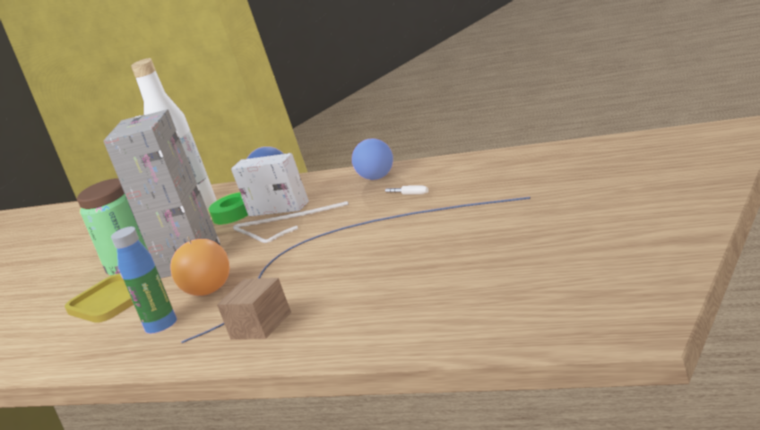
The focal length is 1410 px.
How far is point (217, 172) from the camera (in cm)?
436.0
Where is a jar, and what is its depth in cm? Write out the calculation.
Pixel: (107, 219)
Edges: (89, 236), (134, 217)
Size in pixels = sqrt((134 - 89)**2 + (236 - 217)**2) = 49 px
True size ~ 6.5 cm
Distance from the camera = focal length * true size / size in pixels = 1410 * 6.5 / 49 = 187.0 cm
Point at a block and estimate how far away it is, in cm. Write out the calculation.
Pixel: (254, 308)
Edges: (223, 320), (285, 297)
Size in pixels = sqrt((285 - 223)**2 + (320 - 297)**2) = 66 px
True size ~ 7.5 cm
Distance from the camera = focal length * true size / size in pixels = 1410 * 7.5 / 66 = 160.2 cm
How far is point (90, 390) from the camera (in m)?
1.64
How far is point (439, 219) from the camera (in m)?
1.76
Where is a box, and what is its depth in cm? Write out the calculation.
Pixel: (270, 184)
Edges: (260, 158), (280, 213)
Size in pixels = sqrt((280 - 260)**2 + (213 - 158)**2) = 59 px
True size ~ 8.1 cm
Distance from the camera = focal length * true size / size in pixels = 1410 * 8.1 / 59 = 193.6 cm
